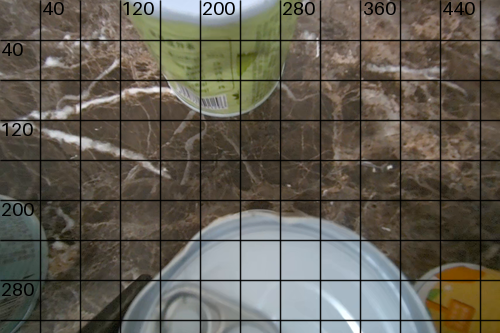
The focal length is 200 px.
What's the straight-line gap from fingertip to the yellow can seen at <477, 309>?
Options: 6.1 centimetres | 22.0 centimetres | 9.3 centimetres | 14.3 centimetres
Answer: 9.3 centimetres
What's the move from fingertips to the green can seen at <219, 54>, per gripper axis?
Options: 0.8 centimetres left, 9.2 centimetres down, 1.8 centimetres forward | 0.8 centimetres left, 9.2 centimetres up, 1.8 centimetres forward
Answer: 0.8 centimetres left, 9.2 centimetres up, 1.8 centimetres forward
